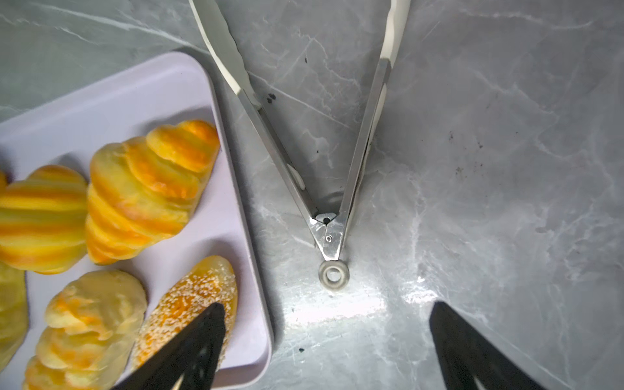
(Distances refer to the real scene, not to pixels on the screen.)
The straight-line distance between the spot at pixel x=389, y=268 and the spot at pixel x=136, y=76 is 270mm.
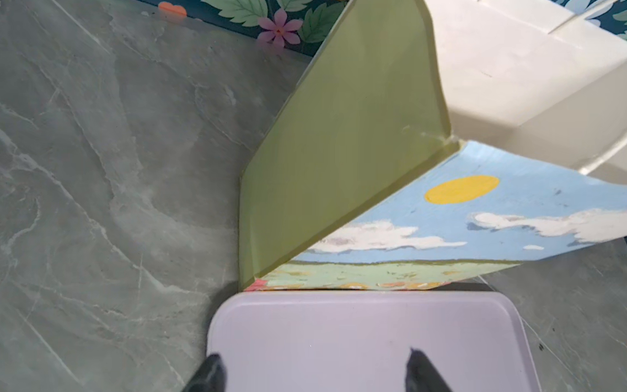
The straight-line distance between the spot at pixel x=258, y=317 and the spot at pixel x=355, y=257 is 134mm.
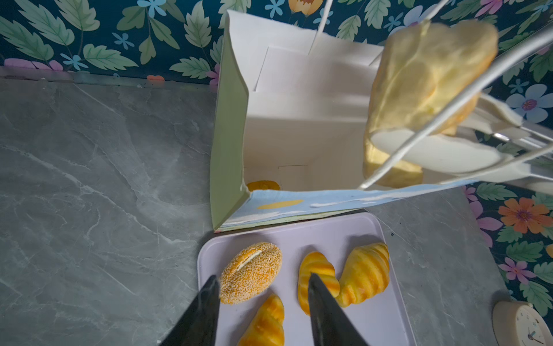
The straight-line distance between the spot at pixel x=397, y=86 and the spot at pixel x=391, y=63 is 14mm.
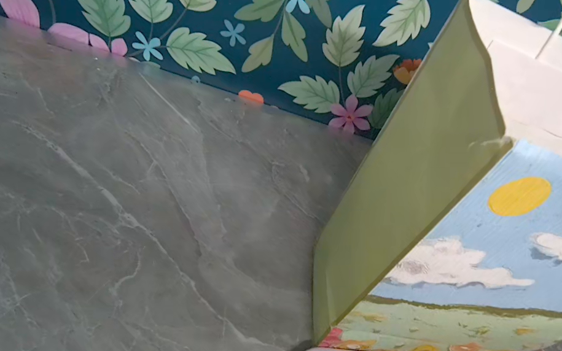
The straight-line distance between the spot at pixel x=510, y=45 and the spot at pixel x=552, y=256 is 127mm.
